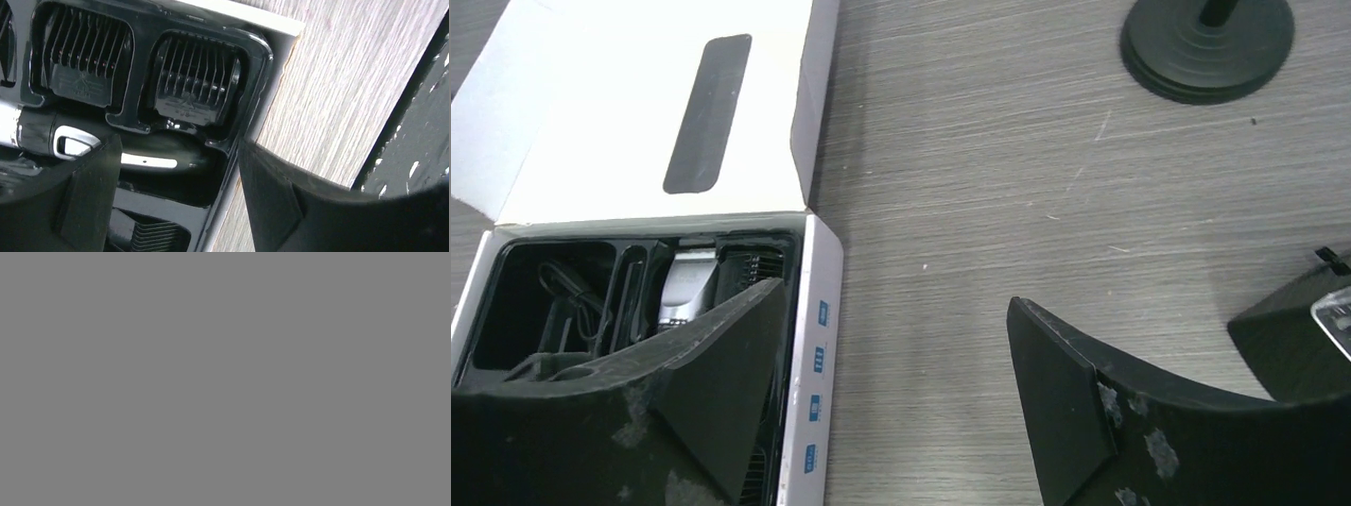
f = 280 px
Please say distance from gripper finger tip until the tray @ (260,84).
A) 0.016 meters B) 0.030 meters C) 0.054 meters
C
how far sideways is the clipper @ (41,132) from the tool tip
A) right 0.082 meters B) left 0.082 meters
B
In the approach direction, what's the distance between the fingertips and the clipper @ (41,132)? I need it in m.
0.013 meters
